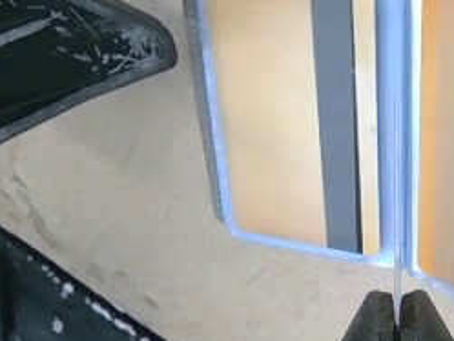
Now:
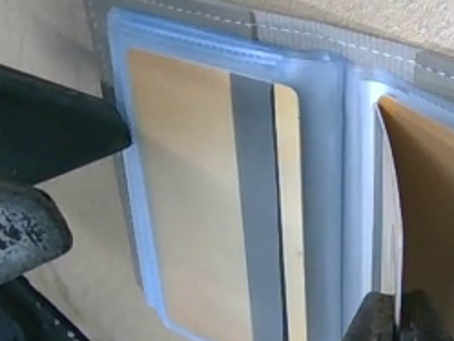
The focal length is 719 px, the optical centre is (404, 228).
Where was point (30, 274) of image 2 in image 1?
[0, 214]
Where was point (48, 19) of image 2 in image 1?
out of view
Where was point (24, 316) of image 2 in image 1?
out of view
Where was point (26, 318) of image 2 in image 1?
out of view
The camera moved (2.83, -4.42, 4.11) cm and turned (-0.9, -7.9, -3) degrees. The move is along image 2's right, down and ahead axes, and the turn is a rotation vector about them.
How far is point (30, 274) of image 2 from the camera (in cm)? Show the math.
Same point in image 1: (0, 214)
Lens distortion: small
Corrected for the turn = (0, 214) rotated by (0.9, 7.9, 3) degrees = (123, 187)
Disparity in x = 123 − 30 = 93 px
Pixels from centre = 123 − 404 = -281 px
Depth = (focal length × move right − pixels from centre × move ahead) / disparity = (719 × 2.83 − (-281) × 4.11) / 93 = (2034.77 − (-1154.91)) / 93 = 3189.68 / 93 = 34.3 cm
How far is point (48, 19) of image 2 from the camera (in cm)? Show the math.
Same point in image 1: out of view, so can't triangulate
Estimated depth ≈ 23.2 cm
